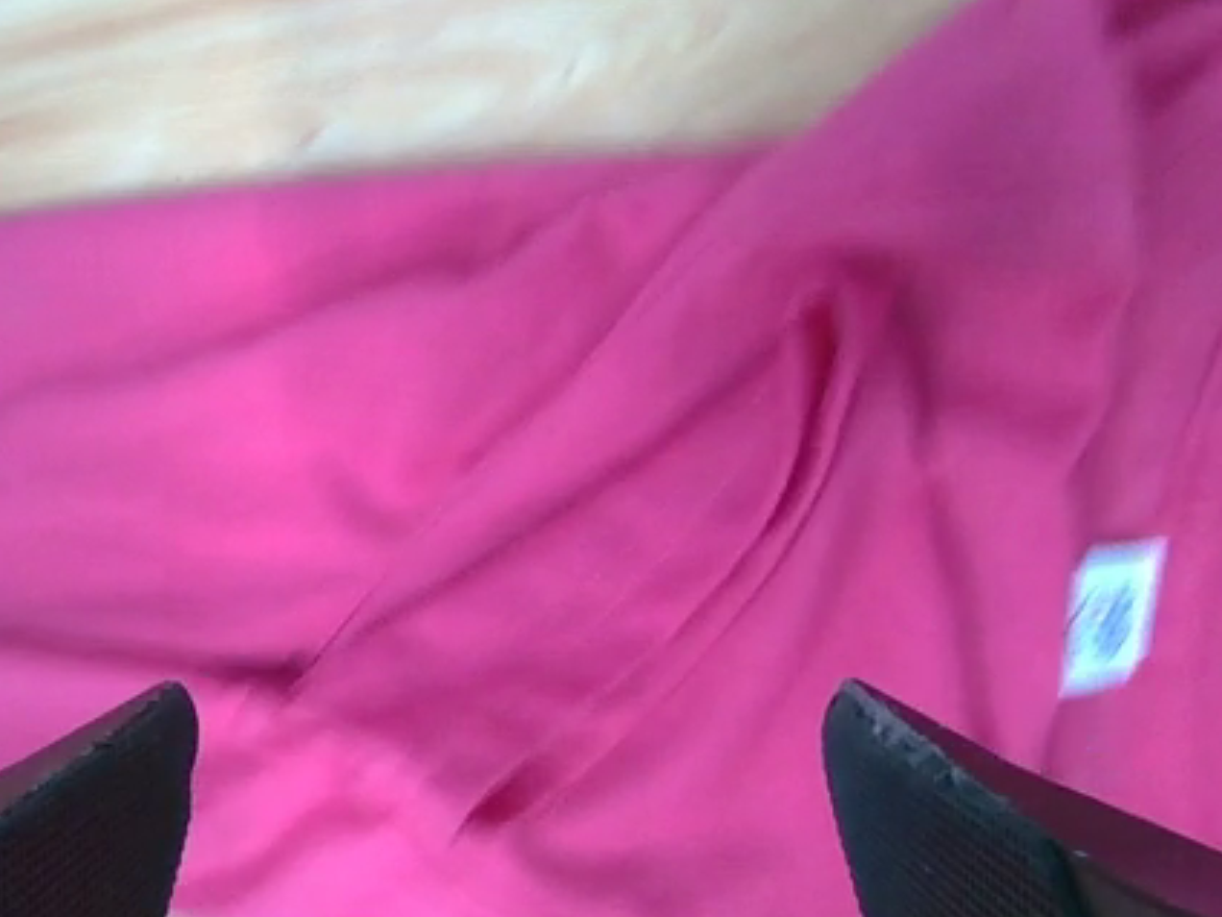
Relative to the small white label, which way is the pink cloth seen at x=511, y=491 in the photo: right or left?
Answer:
left
is the small white label narrow enough for a gripper opening of 3.4 cm? (Y/N)
Answer:
Y
